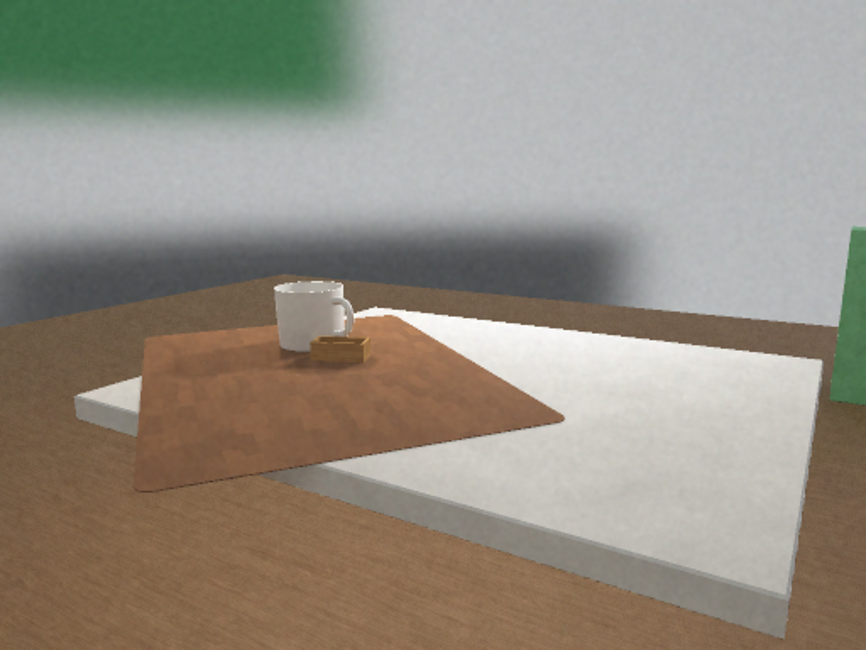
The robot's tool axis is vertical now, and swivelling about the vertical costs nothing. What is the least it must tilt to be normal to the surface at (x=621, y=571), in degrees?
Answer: 90
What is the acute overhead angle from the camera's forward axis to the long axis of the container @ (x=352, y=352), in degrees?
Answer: 81
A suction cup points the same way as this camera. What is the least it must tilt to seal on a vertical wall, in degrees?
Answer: 13
